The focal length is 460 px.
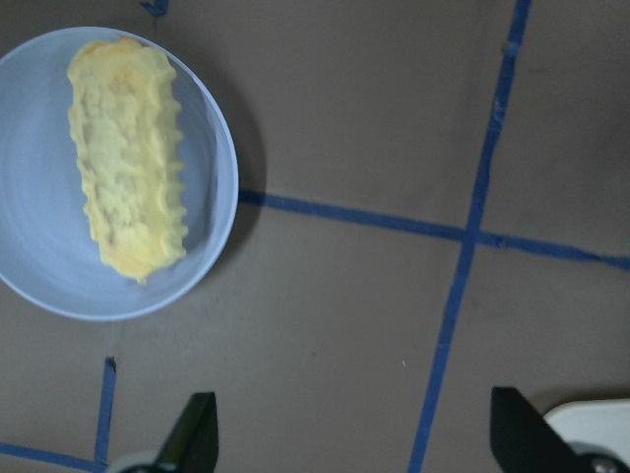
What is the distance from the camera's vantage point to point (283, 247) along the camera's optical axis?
0.336m

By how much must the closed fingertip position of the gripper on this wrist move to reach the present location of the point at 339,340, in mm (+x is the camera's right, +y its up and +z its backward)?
(5, -20, -182)

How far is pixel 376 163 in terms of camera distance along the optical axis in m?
0.324

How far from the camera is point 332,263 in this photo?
0.335 m

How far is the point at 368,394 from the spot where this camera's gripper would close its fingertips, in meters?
0.197

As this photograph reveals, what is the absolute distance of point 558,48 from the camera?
308mm

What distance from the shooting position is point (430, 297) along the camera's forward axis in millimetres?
334

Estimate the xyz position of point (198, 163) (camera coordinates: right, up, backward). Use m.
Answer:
(-0.085, 0.053, -0.330)

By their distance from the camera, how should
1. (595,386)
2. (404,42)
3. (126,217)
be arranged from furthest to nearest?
(595,386) > (404,42) > (126,217)

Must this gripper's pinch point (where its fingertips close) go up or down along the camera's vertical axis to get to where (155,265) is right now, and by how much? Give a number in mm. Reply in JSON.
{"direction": "up", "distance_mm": 38}

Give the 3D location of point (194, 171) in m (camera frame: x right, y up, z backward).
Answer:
(-0.089, 0.047, -0.331)

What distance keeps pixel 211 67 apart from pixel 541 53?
22.7 centimetres

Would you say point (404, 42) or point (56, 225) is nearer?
point (404, 42)

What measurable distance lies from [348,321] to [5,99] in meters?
0.291

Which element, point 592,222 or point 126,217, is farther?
point 592,222

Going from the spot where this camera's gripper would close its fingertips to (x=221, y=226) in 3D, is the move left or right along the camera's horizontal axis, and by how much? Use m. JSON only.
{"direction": "left", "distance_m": 0.079}

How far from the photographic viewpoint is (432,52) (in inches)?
12.32

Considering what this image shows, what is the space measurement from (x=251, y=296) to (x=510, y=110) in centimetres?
22.6

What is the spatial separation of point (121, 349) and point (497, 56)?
34.7 centimetres

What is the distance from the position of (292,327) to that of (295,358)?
0.024m

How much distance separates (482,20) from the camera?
308 mm

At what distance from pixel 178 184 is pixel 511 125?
0.751ft

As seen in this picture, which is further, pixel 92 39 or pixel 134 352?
pixel 134 352

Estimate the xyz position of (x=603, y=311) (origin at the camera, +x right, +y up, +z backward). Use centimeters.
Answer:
(20.6, -5.4, -32.8)

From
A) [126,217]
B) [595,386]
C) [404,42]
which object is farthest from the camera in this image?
[595,386]

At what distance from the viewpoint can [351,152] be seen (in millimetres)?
324

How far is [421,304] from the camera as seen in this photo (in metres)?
0.335
